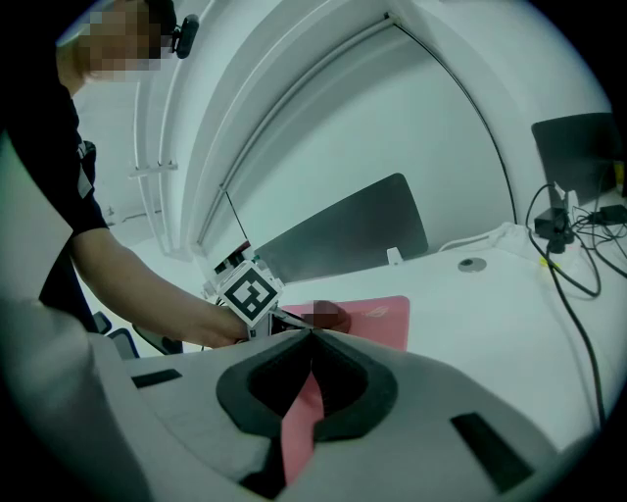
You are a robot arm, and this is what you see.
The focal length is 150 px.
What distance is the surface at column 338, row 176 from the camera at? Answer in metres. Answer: It's roughly 0.667 metres from the lens.
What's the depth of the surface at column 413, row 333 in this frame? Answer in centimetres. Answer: That's 18.8 centimetres.
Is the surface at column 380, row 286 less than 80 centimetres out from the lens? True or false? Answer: True.
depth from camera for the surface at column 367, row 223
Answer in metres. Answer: Close to 0.426 metres.
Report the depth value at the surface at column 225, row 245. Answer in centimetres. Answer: It's roughly 168.9 centimetres from the lens.
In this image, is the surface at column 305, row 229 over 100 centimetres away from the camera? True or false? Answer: False.
